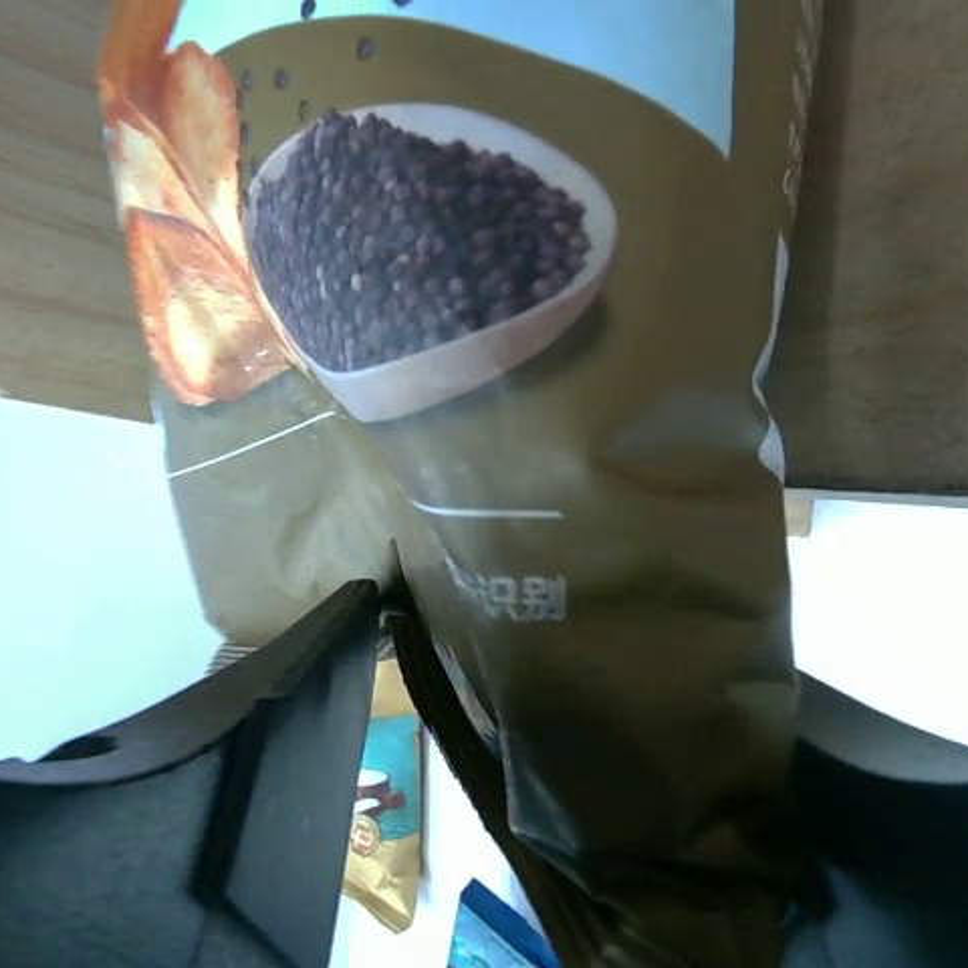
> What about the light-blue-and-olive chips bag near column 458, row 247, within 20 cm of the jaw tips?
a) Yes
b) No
a)
